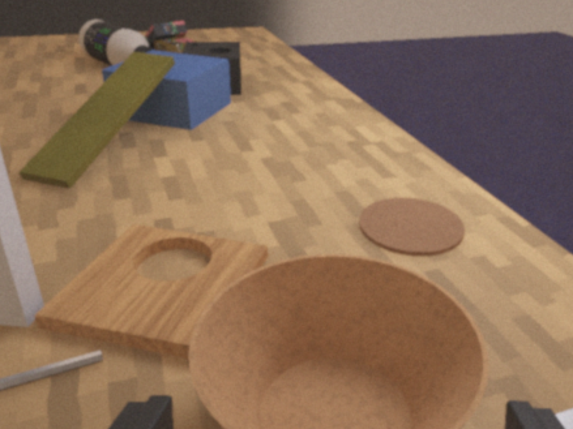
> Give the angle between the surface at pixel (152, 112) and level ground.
approximately 90 degrees
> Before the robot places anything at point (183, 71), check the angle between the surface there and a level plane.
approximately 0 degrees
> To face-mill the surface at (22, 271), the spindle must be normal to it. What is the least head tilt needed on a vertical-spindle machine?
approximately 90 degrees
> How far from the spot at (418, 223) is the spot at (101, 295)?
approximately 24 centimetres
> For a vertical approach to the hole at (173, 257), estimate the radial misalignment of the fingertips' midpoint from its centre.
approximately 22 centimetres
